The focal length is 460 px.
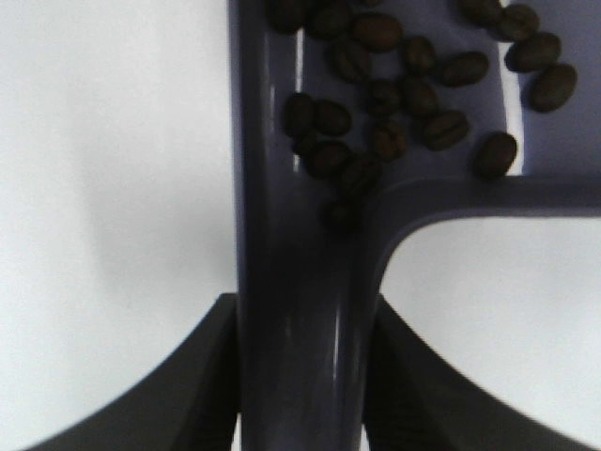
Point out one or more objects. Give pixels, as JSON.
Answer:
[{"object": "coffee beans", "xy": [394, 93]}]

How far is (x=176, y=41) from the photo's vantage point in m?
0.14

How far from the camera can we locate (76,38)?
13.8cm

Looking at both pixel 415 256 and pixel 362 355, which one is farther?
pixel 415 256

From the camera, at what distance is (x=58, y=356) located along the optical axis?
0.545 ft

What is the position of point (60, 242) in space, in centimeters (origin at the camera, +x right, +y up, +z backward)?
(-7.9, -1.3, -15.5)

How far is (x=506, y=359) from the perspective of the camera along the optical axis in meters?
0.16

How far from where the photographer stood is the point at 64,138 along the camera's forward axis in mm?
146

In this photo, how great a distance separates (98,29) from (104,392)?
0.406 ft

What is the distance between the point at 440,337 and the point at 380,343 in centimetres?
7.3

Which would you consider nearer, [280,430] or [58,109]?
[280,430]

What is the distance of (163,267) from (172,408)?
91mm

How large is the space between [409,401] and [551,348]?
10.8 cm

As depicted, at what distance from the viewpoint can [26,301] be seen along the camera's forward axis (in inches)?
6.34

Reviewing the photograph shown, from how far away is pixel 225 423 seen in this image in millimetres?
99

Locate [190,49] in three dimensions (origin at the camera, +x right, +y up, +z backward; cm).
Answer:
(-3.2, 4.6, -13.7)

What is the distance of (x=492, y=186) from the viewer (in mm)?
112

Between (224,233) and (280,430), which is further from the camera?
(224,233)
